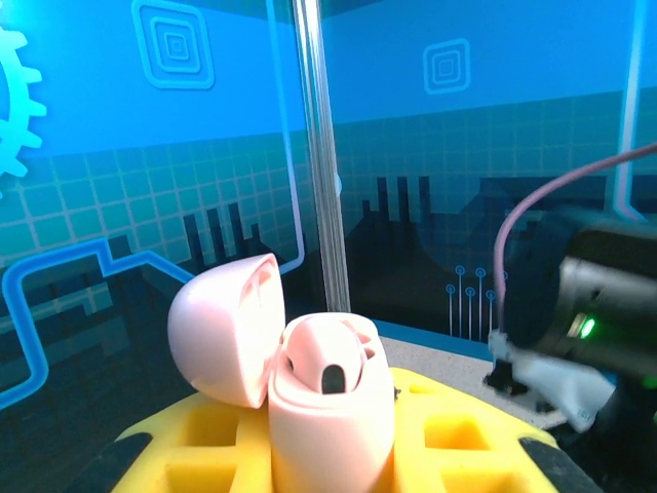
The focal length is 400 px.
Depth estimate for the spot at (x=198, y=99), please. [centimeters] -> It's 60.2 cm away.
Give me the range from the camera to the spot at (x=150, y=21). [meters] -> The depth is 0.537 m.
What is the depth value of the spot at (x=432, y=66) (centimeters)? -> I'd say 64.7 cm.
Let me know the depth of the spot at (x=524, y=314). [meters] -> Estimated at 0.185 m.
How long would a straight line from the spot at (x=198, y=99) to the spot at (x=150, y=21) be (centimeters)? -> That's roughly 11.5 cm.
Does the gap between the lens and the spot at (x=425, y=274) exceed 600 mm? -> Yes.
